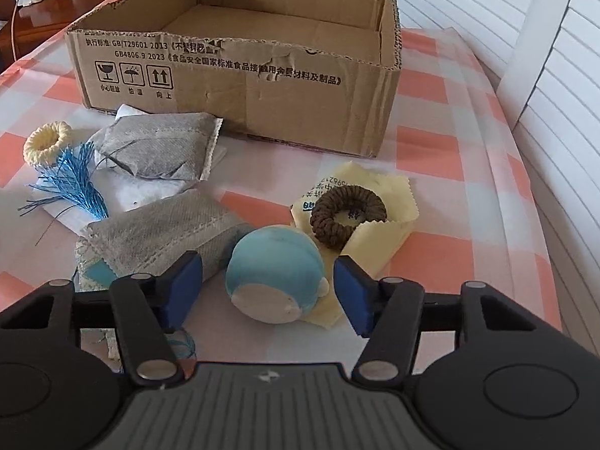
Prompt: Suppose a bug flipped the camera feed horizontally. Would the blue tassel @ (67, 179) then show up to the right or left of the grey pouch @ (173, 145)? Format: JSON
Response: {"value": "right"}

Prompt: Towing the grey pouch and the round blue soft toy away from the lens together, is the round blue soft toy the trailing one? Format: JSON
Response: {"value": "yes"}

Prompt: If the round blue soft toy were nudged slightly rightward in the image, would it get farther sideways from the grey pouch? Format: JSON
Response: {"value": "yes"}

Prompt: Which side of the round blue soft toy is the inner side, facing the blue tassel, in the image, right or left? Format: JSON
Response: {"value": "left"}

Prompt: Does reaching the round blue soft toy with the camera take a longer move than reaching the grey pouch? Format: JSON
Response: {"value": "no"}

Prompt: If this image loads line by line from the top down, which of the round blue soft toy or the blue tassel appears on screen first? Format: JSON
Response: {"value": "the blue tassel"}

